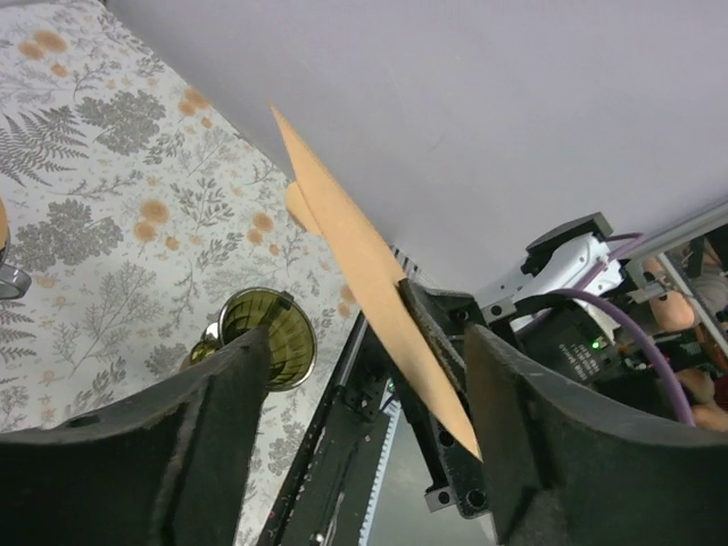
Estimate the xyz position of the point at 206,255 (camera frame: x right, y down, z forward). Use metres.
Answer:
(-0.247, -0.028, 0.667)

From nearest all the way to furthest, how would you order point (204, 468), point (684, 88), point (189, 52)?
point (204, 468), point (684, 88), point (189, 52)

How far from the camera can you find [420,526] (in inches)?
27.33

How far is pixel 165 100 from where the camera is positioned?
75.3cm

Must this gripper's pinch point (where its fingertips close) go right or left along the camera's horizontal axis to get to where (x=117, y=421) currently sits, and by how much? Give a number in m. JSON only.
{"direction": "left", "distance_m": 0.038}

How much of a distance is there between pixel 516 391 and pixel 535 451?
1.3 centimetres

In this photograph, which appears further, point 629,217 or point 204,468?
point 629,217

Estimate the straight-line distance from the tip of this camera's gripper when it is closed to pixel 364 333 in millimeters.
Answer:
664

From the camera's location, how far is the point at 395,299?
0.177 metres

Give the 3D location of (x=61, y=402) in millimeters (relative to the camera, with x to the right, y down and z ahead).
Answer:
(-326, 135, 466)

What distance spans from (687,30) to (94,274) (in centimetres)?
85.2

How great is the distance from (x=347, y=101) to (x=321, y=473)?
620 millimetres

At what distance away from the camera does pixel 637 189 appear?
777 mm

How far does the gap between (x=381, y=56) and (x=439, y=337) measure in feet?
2.228

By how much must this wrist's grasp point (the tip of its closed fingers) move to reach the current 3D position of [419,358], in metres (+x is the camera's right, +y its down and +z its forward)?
(0.022, 0.015, 0.033)

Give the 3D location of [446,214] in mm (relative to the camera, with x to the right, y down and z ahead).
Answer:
(154, -122, 911)

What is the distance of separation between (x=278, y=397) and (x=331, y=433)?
0.101 meters

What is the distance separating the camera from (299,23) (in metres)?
0.737

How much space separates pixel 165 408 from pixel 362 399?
26.29 inches

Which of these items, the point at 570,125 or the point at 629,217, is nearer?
the point at 570,125

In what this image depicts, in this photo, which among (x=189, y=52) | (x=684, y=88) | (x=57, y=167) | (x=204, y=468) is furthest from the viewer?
(x=189, y=52)

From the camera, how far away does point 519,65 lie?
0.696m

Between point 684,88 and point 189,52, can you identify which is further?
point 189,52

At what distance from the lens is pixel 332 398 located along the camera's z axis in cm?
70.1

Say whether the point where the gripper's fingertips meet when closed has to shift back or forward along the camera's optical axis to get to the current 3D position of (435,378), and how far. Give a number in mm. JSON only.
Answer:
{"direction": "forward", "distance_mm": 37}

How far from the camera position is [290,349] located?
1.527 feet

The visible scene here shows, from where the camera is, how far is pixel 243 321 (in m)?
0.455
